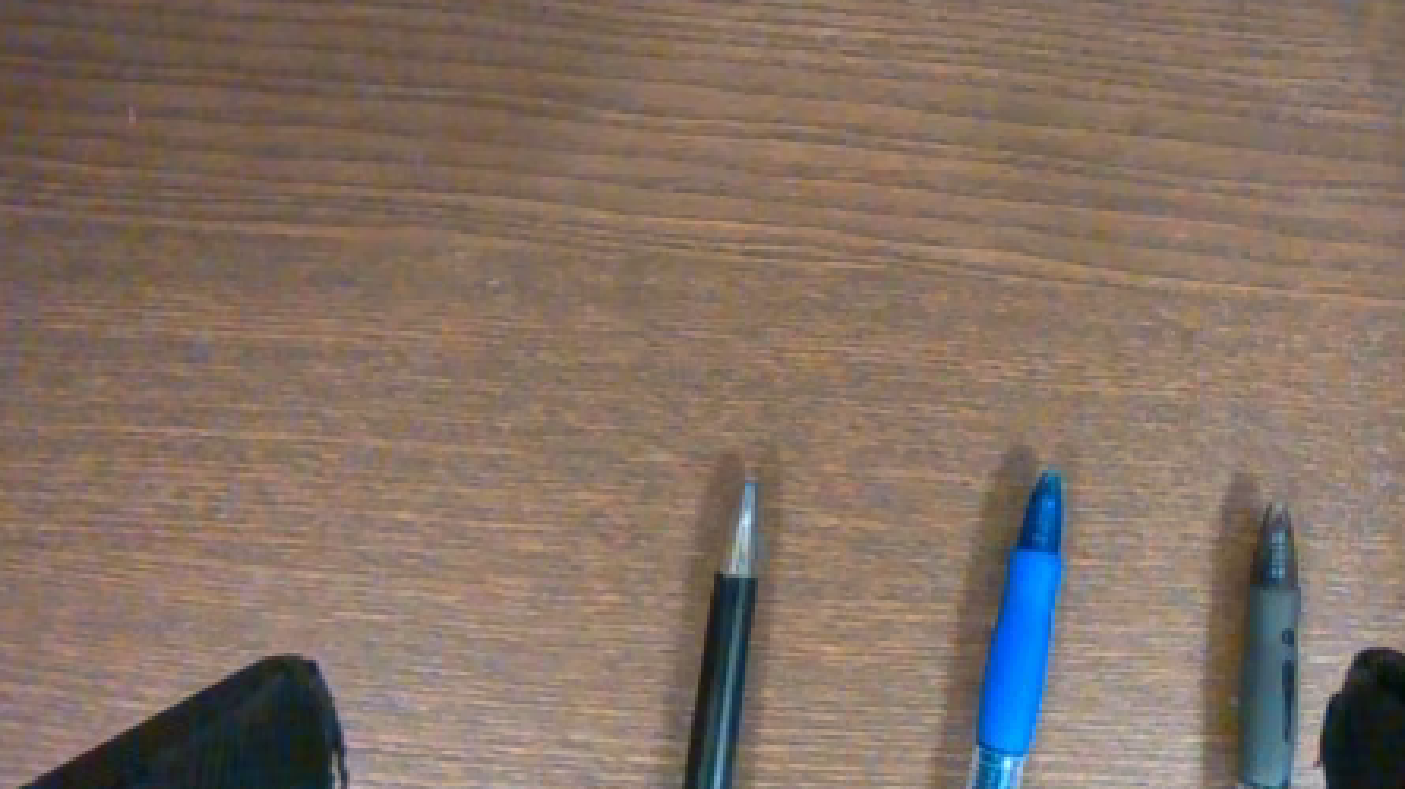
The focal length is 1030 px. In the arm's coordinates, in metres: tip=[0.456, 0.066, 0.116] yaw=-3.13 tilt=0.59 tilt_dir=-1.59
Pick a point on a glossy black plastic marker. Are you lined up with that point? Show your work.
Glossy black plastic marker: pixel (724, 670)
Spot straight below the gripper: (829, 583)
Offset right in the picture: about -0.021 m
Offset up in the picture: about -0.017 m
Picture right, in the arm's axes = (cos(yaw), sin(yaw)) = (cos(-3.13), sin(-3.13)) = (-1.000, -0.012)
Picture up, in the arm's axes = (-sin(yaw), cos(yaw)) = (0.012, -1.000)
Move = offset right * picture right + offset up * picture up = -0.021 * (-1.000, -0.012) + (-0.017) * (0.012, -1.000) = (0.021, 0.017) m
Goal = tip + move = (0.456, 0.066) + (0.021, 0.017) = (0.477, 0.083) m
Length of the move = sqrt(0.021^2 + 0.017^2) = 0.027 m
Lined up (within 0.02 m)? 0.027 >= 0.02, so no
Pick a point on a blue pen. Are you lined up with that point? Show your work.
Blue pen: pixel (1018, 658)
Spot straight below the gripper: (829, 583)
Offset right in the picture: about 0.039 m
Offset up in the picture: about -0.013 m
Picture right, in the arm's axes = (cos(yaw), sin(yaw)) = (cos(-3.13), sin(-3.13)) = (-1.000, -0.012)
Picture up, in the arm's axes = (-sin(yaw), cos(yaw)) = (0.012, -1.000)
Move = offset right * picture right + offset up * picture up = 0.039 * (-1.000, -0.012) + (-0.013) * (0.012, -1.000) = (-0.039, 0.013) m
Goal = tip + move = (0.456, 0.066) + (-0.039, 0.013) = (0.417, 0.079) m
Length of the move = sqrt((-0.039)^2 + 0.013^2) = 0.041 m
Lined up (within 0.02 m)? 0.041 >= 0.02, so no
